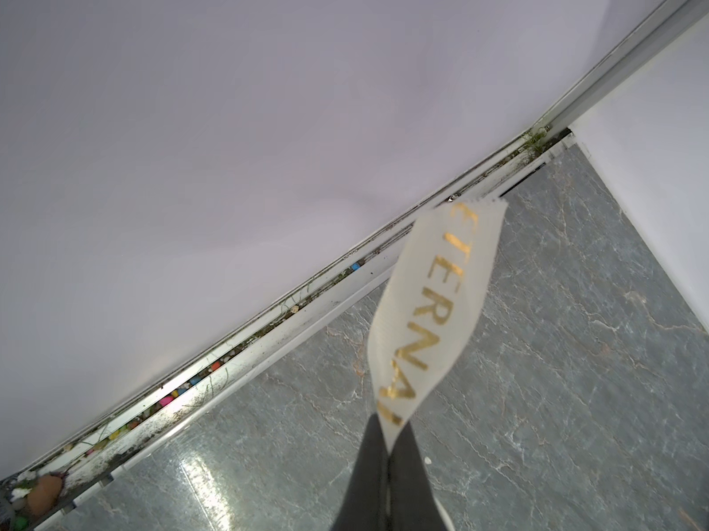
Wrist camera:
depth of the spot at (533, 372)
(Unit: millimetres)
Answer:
326 millimetres
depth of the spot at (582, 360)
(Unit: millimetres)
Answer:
336 millimetres
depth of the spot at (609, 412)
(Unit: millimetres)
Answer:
328 millimetres
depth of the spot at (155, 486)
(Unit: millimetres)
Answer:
270 millimetres
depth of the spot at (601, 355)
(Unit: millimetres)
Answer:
341 millimetres
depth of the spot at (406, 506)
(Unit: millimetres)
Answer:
60 millimetres
